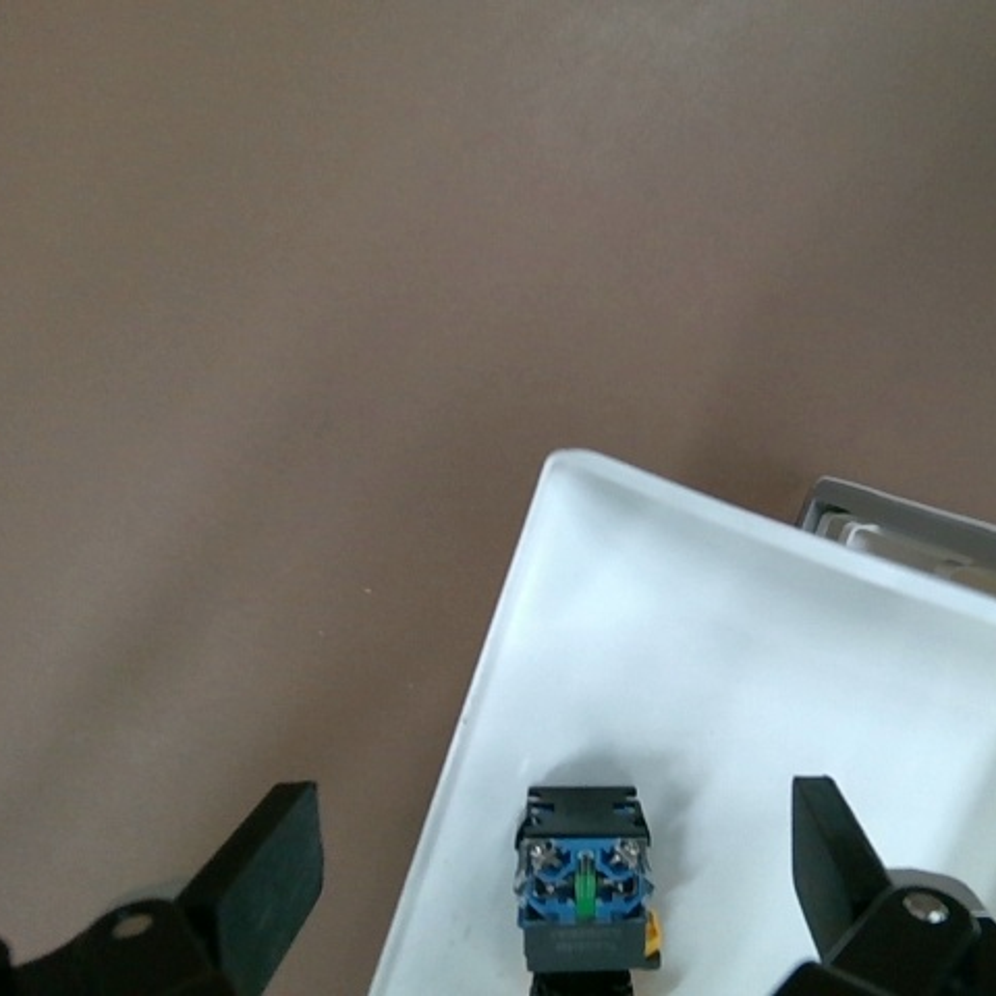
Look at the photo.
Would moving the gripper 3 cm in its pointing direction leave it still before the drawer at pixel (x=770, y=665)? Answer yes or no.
yes
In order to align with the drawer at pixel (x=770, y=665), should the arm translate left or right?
right
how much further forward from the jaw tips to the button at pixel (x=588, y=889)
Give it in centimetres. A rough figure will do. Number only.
4
